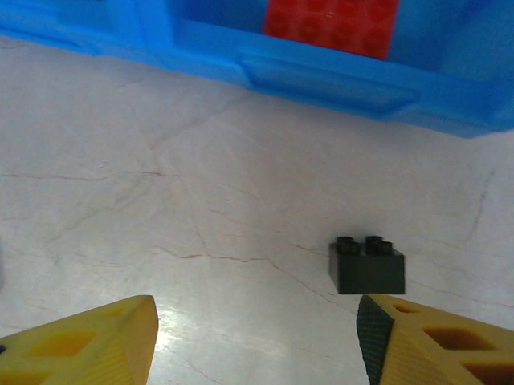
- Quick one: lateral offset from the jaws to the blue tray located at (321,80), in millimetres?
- right 27 mm
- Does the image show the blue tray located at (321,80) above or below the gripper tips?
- above
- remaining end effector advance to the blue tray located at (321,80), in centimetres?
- 7.1 cm
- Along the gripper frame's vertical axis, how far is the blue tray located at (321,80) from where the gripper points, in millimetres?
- up 57 mm
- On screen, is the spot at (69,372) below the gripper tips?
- yes
